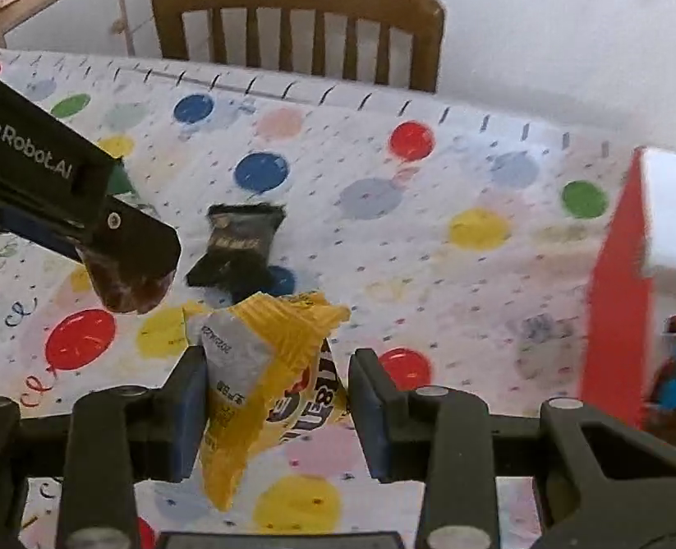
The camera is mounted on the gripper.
<question>Pick the farther one: the spot at pixel x=439, y=118 or the spot at pixel x=523, y=523. Tell me briefly.</question>
<answer>I'd go with the spot at pixel x=439, y=118.</answer>
<question>Pick the farther one: the spot at pixel x=524, y=429 or the spot at pixel x=609, y=394. Tell me briefly.</question>
<answer>I'd go with the spot at pixel x=609, y=394.</answer>
<question>Pick the farther one: the spot at pixel x=114, y=480 or the spot at pixel x=350, y=435. Tell me briefly.</question>
<answer>I'd go with the spot at pixel x=350, y=435.</answer>
<question>So how far away from us is the spot at pixel x=234, y=103 in this picture? I need it in inches. Tell me briefly.</question>
<answer>22.2 in or so.</answer>
<question>Checking: how far is the spot at pixel x=234, y=103 from the spot at pixel x=609, y=394? I need it in inches. Tell me briefly.</question>
<answer>I get 17.1 in.</answer>
<question>How far is the spot at pixel x=439, y=118 to the spot at pixel x=523, y=523? I need it in inches. Tell me briefly.</question>
<answer>Roughly 14.8 in in a straight line.</answer>
